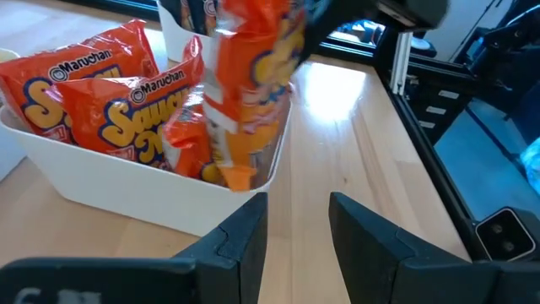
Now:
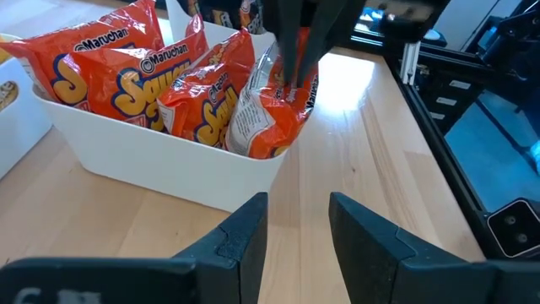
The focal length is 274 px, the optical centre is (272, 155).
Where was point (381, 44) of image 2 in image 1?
[372, 55]
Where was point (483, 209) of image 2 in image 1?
[471, 218]
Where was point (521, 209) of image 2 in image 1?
[507, 218]
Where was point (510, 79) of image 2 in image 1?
[497, 89]
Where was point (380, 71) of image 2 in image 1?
[370, 81]
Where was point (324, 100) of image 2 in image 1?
[315, 110]
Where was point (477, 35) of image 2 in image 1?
[466, 46]
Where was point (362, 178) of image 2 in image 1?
[353, 188]
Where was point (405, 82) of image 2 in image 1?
[395, 92]
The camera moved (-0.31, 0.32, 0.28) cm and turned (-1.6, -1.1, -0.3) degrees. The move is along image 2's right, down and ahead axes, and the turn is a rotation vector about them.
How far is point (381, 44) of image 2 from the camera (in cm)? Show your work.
Match in image 1: (372, 55)
Lens distortion: small
Without the rotation = (372, 55) rotated by (1.6, 1.1, 0.3) degrees = (380, 46)
Shift in y = 46 - 44 = 2 px, too small to triangulate
Depth: about 57.3 cm
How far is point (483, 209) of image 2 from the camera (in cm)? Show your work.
Match in image 1: (471, 218)
Lens distortion: small
Without the rotation = (471, 218) rotated by (1.6, 1.1, 0.3) degrees = (478, 212)
Shift in x = 478 - 483 = -5 px, too small to triangulate
Depth: about 30.0 cm
